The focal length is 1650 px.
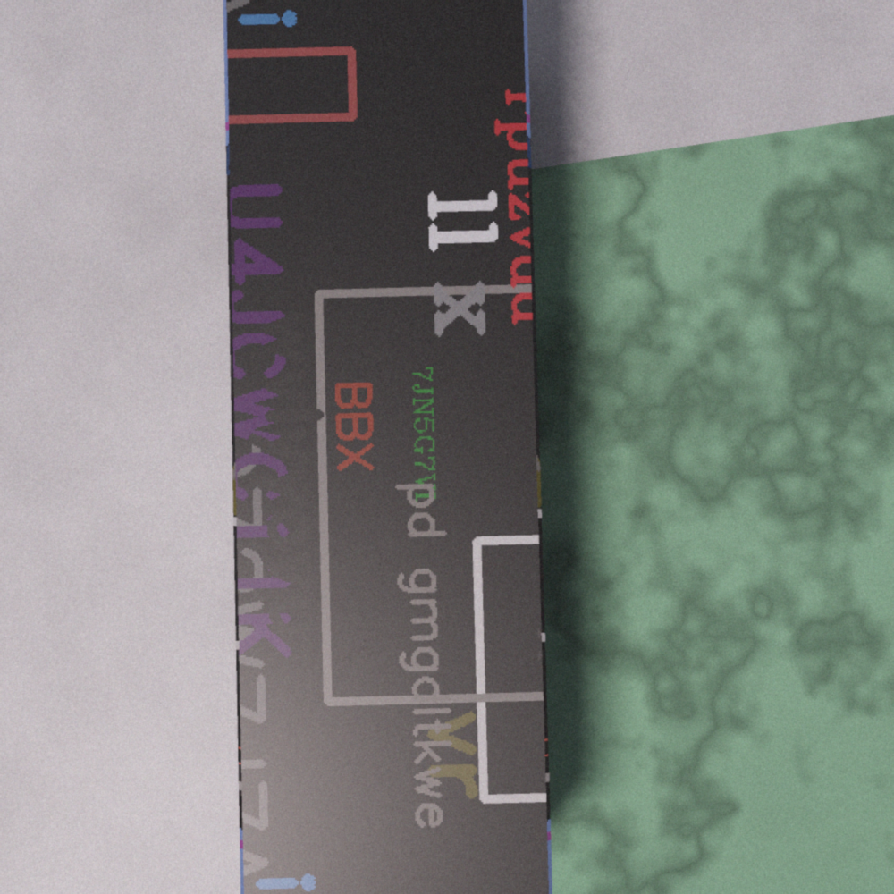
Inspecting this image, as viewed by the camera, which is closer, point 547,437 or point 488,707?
point 488,707

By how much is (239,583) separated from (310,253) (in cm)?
7.1

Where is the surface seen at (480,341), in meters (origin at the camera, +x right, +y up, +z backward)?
(0.007, 0.022, -0.349)

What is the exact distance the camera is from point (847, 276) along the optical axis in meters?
0.423

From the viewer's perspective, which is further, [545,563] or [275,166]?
[545,563]

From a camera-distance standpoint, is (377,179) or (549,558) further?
(549,558)

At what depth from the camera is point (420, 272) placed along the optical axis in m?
0.350

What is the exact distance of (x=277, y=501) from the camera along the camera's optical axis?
347mm

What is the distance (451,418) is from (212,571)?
0.100m

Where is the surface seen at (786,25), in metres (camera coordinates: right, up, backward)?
(0.088, 0.109, -0.426)

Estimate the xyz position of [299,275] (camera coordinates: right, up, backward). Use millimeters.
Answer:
(-31, 36, -350)

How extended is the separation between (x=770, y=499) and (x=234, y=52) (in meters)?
0.174

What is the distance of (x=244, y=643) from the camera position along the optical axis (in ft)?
1.135

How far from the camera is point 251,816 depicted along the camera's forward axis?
34.4cm

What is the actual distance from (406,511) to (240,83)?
9.8 cm

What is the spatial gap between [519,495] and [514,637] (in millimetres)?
30

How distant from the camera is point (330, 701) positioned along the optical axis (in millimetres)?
345

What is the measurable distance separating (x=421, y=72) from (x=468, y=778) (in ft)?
0.491

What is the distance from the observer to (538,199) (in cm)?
42.3

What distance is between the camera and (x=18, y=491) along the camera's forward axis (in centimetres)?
42.0

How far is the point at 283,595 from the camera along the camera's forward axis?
1.136ft
